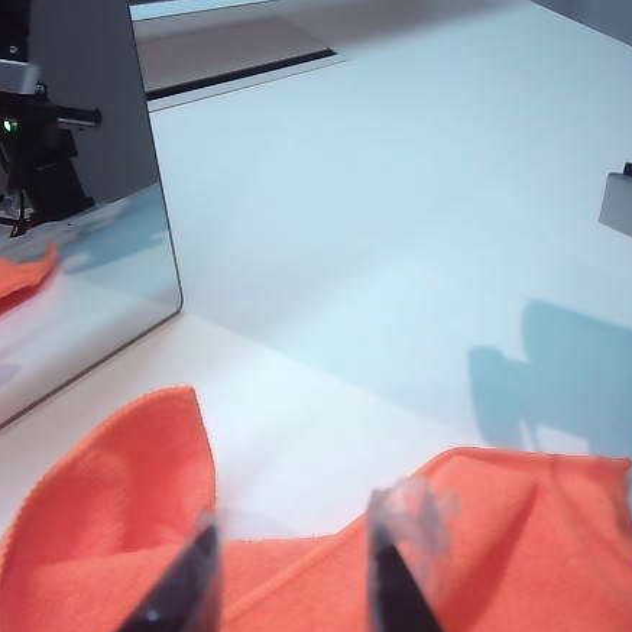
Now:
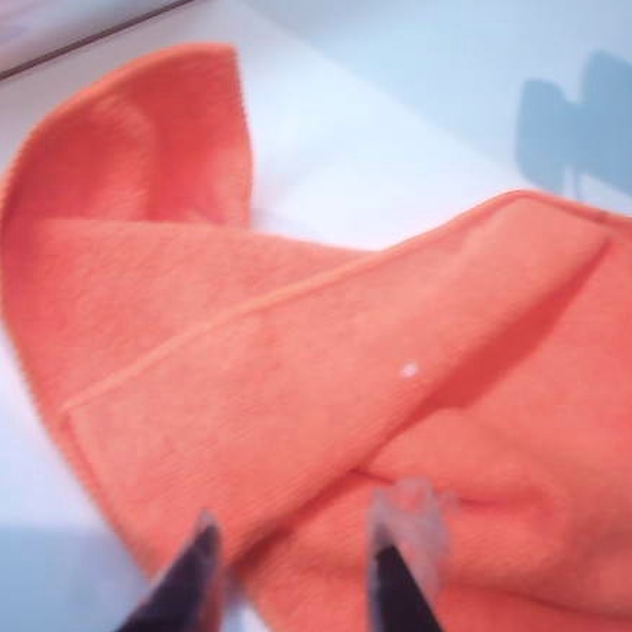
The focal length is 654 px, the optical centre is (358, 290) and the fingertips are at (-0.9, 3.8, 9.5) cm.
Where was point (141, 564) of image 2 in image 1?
out of view
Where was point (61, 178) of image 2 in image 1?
[50, 529]
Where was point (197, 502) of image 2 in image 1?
out of view
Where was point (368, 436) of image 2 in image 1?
out of view
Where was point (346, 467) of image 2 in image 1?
out of view
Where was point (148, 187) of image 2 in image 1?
[124, 518]
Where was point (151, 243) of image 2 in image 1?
[128, 574]
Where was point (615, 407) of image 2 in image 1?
out of view
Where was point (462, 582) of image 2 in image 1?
out of view
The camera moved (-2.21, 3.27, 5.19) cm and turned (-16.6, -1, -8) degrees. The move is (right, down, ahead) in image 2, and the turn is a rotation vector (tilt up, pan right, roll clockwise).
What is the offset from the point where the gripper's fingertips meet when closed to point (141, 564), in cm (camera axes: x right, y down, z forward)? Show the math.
In image 1: out of view, so can't triangulate
Depth by eye ≈ 17.4 cm
Right of the camera = (x - centre x) * depth / focal length = (141 - 358) * 17.4 / 654 = -5.8 cm
Down from the camera = (y - centre y) * depth / focal length = (564 - 290) * 17.4 / 654 = 7.3 cm
From the fingertips = (right, down, depth) - fingertips = (-5.8, 7.3, 17.4) - (-0.9, 3.8, 9.5) = (-4.9, 3.5, 7.9) cm
Would the fingertips close on that exact spot? no
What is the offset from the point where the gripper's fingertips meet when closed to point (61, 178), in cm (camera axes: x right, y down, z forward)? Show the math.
In image 1: (50, 529)
Lens distortion: small
Without the rotation = (50, 529) rotated by (16.6, 1, 8) degrees = (63, 288)
Shift in y = 288 - 178 = 110 px
Pixels from centre = 288 - 290 = -2 px
Depth = (focal length * move down - pixels from centre * move ahead) / shift = (654 * 3.27 - (-2) * 5.19) / 110 = (2138.58 - (-10.38)) / 110 = 2148.96 / 110 = 19.5 cm
Right of the camera = (x - centre x) * depth / focal length = (61 - 358) * 19.5 / 654 = -8.9 cm
Down from the camera = (y - centre y) * depth / focal length = (178 - 290) * 19.5 / 654 = -3.3 cm
From the fingertips = (right, down, depth) - fingertips = (-8.9, -3.3, 19.5) - (-0.9, 3.8, 9.5) = (-8.0, -7.1, 10.0) cm
Would the fingertips close on that exact spot? no
